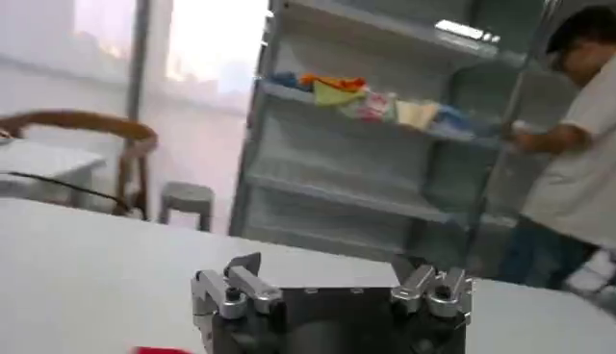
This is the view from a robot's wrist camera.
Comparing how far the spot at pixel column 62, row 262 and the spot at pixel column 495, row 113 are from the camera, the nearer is the spot at pixel column 62, row 262.
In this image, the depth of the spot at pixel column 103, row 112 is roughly one hundred seventy-four centimetres.
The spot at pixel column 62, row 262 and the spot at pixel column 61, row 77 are one hundred seventy-three centimetres apart.
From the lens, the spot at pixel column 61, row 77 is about one hundred sixty-eight centimetres away.
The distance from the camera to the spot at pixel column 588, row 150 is one hundred one centimetres.
